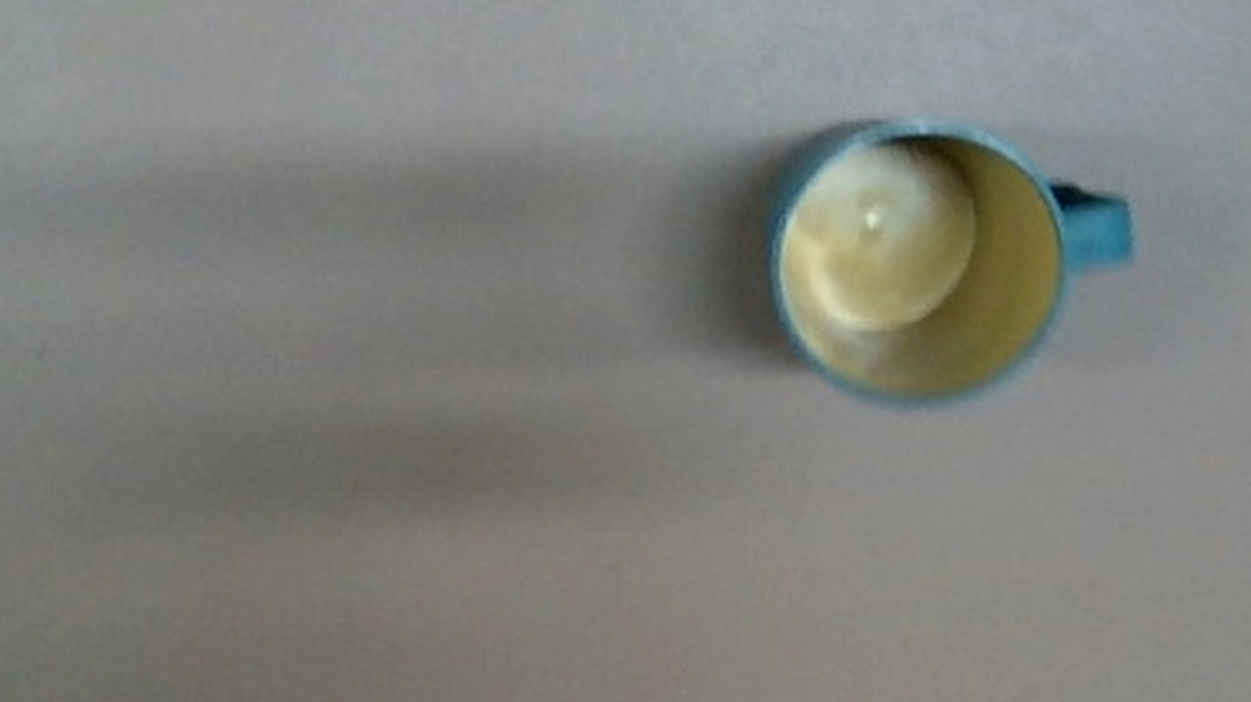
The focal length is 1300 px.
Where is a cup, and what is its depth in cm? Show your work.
Pixel: (924, 249)
Opposite edges: (778, 191), (1047, 326)
Size in pixels = sqrt((1047 - 778)**2 + (326 - 191)**2) = 301 px
Real size ~ 9.8 cm
Depth = focal length * real size / size in pixels = 1300 * 9.8 / 301 = 42.3 cm
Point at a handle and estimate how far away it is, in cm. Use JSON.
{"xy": [1095, 215], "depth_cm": 40.1}
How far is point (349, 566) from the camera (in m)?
0.491
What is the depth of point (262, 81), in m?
0.453
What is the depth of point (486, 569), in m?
0.488
